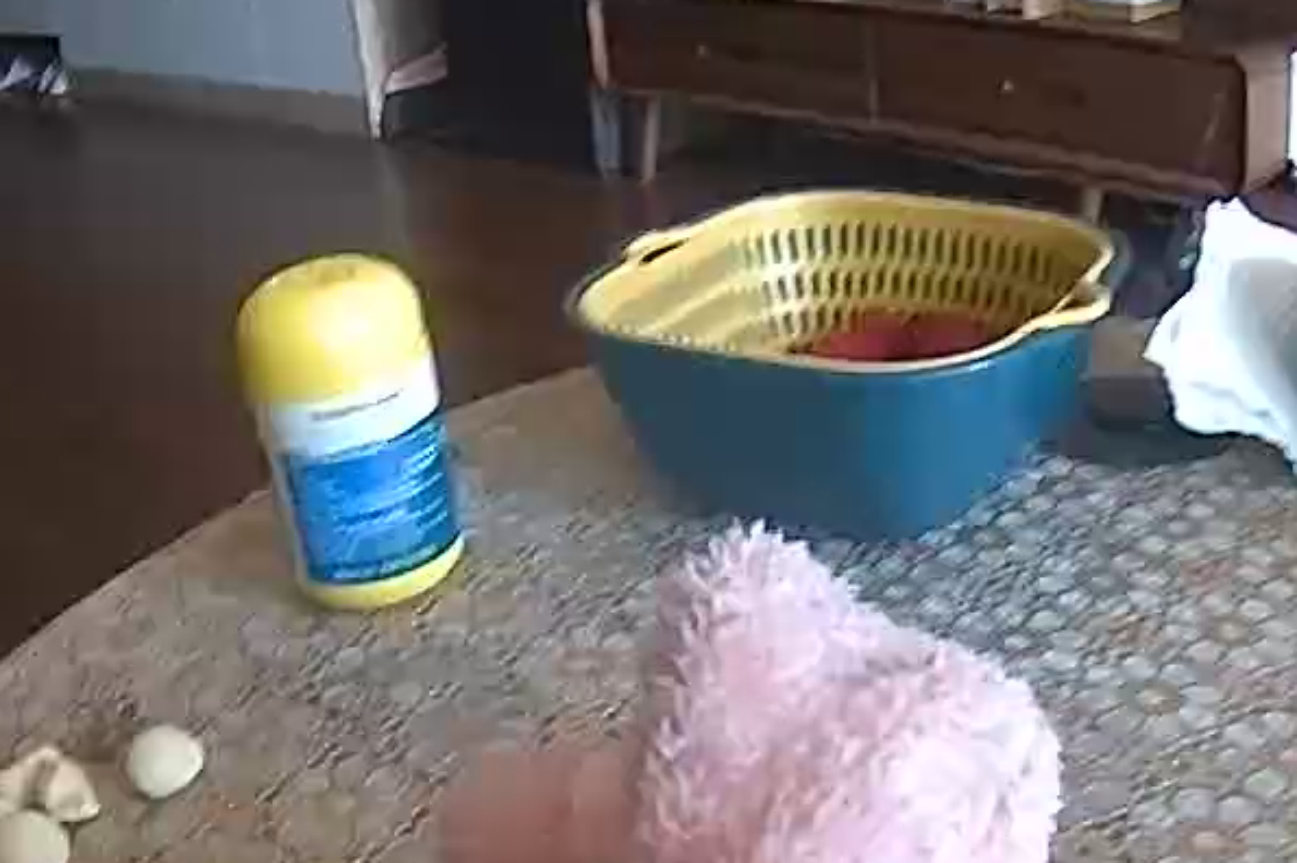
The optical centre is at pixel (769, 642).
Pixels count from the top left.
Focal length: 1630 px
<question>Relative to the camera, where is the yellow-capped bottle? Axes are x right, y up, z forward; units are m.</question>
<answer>(-0.134, 0.081, 0.505)</answer>
